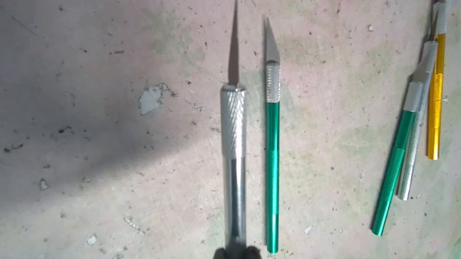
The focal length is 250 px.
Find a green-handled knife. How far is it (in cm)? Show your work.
Position in the image: (272, 50)
Edges: (272, 31), (274, 253)
Span in the image = sqrt((274 - 272)^2 + (253 - 31)^2) = 222 px
Actual span ≈ 12.8 cm
Distance from the camera = focal length * actual span / span in the image = 250 * 12.8 / 222 = 14.4 cm
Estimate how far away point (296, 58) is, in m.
0.147
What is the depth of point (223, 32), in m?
0.129
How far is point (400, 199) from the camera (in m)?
0.204
